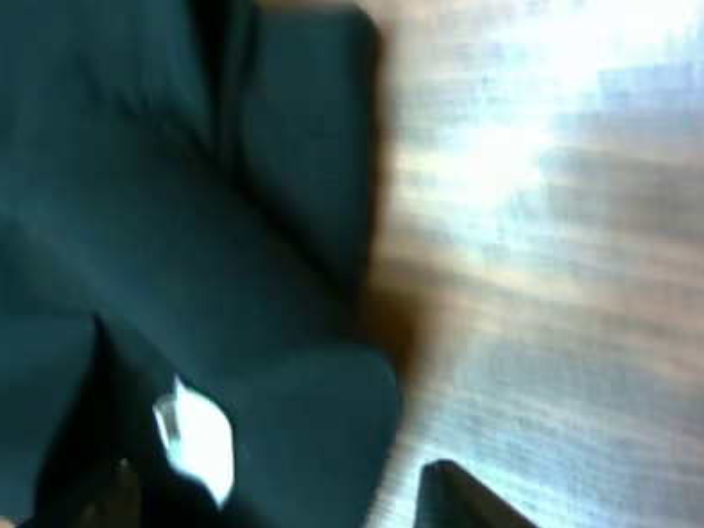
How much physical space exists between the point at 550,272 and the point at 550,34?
2.24 inches

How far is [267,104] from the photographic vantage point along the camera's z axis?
0.17 meters

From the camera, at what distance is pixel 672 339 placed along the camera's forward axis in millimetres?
145

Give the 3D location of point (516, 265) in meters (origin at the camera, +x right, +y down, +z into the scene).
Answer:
(0.041, 0.001, 0.155)

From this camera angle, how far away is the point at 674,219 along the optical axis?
141 millimetres

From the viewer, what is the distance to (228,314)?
0.489 ft

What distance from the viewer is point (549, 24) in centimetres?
14.4

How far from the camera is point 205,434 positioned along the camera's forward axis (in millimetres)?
171

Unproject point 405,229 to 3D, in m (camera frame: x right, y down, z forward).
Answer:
(0.014, -0.009, 0.164)

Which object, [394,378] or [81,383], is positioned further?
[81,383]

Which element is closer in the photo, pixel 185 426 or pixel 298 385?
pixel 298 385

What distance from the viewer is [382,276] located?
6.65 inches

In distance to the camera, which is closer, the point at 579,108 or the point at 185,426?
the point at 579,108

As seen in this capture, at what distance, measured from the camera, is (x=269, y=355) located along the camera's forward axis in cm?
14.8

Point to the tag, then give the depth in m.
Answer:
(196, 437), 0.174 m

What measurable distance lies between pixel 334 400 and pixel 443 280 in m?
0.04

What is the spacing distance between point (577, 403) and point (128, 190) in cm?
13.5
